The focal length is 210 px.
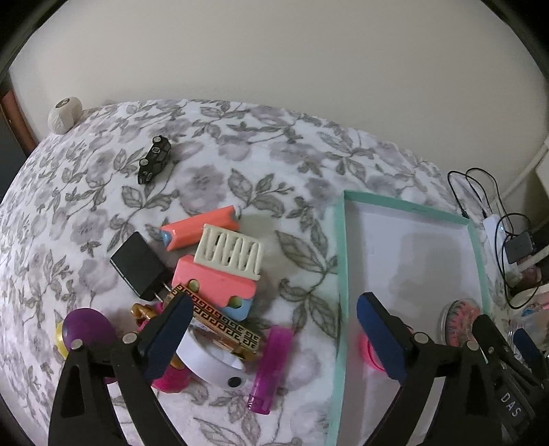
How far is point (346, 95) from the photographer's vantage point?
285mm

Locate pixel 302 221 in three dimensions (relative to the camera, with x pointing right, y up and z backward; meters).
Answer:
(0.030, 0.015, -0.216)

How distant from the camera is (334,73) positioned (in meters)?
0.257

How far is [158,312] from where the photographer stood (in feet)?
0.485

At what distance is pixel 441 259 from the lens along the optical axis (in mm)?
206

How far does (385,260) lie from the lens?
0.199 meters

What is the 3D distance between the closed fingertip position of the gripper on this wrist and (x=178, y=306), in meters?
0.062

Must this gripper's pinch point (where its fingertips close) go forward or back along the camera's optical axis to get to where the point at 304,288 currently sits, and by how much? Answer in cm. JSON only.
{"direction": "forward", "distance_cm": 5.4}

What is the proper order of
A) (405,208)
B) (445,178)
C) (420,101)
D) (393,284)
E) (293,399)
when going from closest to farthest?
(293,399) → (393,284) → (405,208) → (420,101) → (445,178)

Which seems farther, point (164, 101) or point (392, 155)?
point (164, 101)

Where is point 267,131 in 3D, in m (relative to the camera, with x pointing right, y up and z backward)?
(-0.009, 0.151, -0.280)

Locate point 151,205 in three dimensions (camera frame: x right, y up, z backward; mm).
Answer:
(-140, 35, -211)

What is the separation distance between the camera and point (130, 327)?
15.1 cm

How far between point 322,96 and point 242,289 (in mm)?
332

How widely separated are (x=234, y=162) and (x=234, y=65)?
213 mm

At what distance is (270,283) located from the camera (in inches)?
7.27

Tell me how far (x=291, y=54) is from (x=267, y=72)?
5.5 centimetres

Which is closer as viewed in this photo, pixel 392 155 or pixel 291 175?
pixel 291 175

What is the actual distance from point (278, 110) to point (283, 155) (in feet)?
0.407

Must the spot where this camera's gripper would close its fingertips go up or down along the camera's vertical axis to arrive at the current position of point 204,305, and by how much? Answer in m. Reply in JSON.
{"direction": "down", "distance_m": 0.019}

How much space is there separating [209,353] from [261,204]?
153mm

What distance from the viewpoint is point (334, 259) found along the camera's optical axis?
0.654 feet

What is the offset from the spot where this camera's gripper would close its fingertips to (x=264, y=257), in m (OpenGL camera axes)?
(-0.008, 0.015, -0.065)

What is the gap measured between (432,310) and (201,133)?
0.380 metres

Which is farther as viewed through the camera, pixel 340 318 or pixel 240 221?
pixel 240 221

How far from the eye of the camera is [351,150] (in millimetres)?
280

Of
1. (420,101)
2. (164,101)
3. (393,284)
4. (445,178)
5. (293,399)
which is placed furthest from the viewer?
(164,101)
